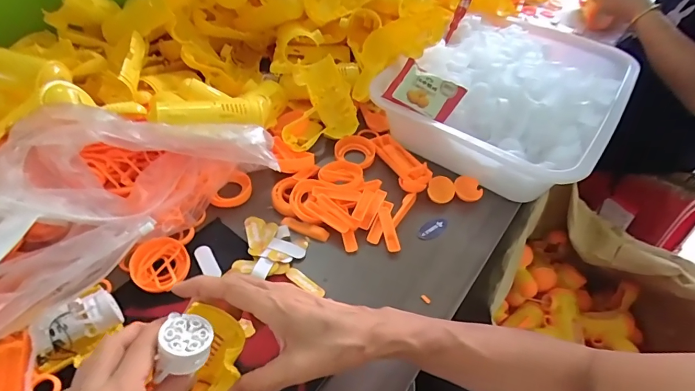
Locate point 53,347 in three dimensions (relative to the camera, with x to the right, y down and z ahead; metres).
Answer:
(-0.257, 0.133, 0.347)

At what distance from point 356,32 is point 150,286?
1.749 feet

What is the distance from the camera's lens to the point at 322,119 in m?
0.60

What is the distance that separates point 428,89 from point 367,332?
32.6cm

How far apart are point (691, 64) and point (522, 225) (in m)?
0.45

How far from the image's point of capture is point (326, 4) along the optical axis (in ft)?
2.15

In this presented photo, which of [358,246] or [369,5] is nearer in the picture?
[358,246]

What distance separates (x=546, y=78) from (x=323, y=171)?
1.130 ft

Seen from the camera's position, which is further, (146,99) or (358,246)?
(146,99)

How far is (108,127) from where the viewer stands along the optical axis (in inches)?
15.28

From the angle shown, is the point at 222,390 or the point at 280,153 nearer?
the point at 222,390

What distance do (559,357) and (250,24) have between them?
2.149 ft

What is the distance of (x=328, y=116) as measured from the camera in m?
0.60

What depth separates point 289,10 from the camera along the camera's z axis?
64.2 cm

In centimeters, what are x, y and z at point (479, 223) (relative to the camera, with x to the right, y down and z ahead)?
(16.8, 3.6, 50.5)

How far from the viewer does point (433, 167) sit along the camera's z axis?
22.71 inches

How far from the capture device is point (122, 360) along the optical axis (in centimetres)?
25.2

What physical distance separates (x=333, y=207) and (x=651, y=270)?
2.072 feet

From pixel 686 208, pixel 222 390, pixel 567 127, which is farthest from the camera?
pixel 686 208

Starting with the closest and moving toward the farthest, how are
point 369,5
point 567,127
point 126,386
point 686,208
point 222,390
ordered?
point 126,386
point 222,390
point 567,127
point 369,5
point 686,208

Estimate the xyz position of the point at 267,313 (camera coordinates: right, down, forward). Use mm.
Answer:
(-57, 85, 286)

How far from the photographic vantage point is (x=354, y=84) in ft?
2.02

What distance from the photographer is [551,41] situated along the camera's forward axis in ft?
2.29
